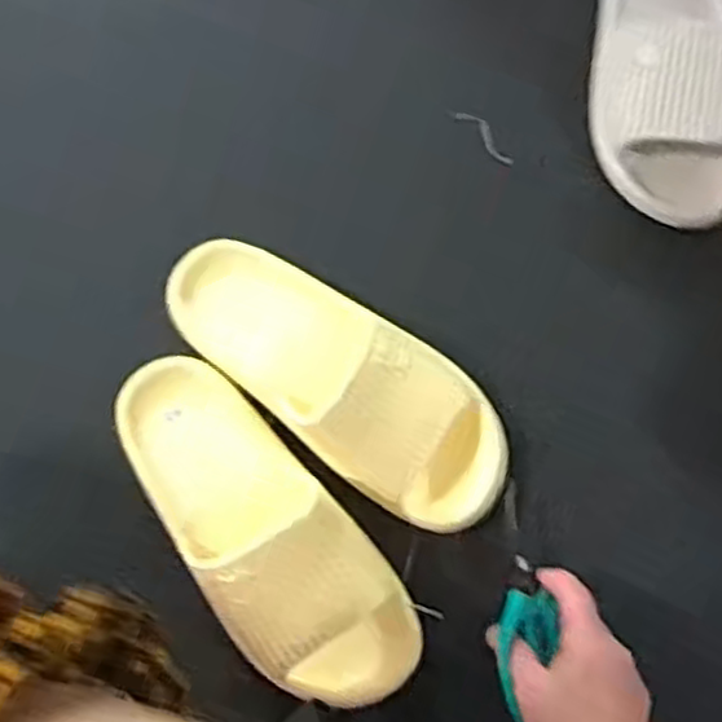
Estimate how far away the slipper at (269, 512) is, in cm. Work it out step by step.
Edge pixels: (131, 375), (383, 700)
True span across the view ≈ 27.1 cm
Span in pixels = √((383 − 131)² + (700 − 375)²) = 411 px
Focal length ≈ 870 px
Distance = focal length × true span ÷ span in pixels = 870 × 27.1 ÷ 411 = 57.4 cm
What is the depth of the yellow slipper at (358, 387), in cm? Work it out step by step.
Edge pixels: (179, 258), (499, 497)
True span across the view ≈ 27.5 cm
Span in pixels = √((499 − 179)² + (497 − 258)²) = 399 px
Distance = focal length × true span ÷ span in pixels = 870 × 27.5 ÷ 399 = 60.0 cm
